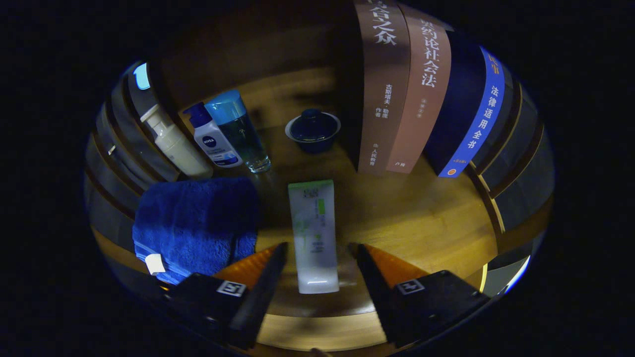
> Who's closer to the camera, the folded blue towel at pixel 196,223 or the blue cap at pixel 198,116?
folded blue towel
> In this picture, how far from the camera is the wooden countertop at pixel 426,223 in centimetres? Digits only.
15.7
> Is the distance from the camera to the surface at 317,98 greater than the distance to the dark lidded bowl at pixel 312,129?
yep
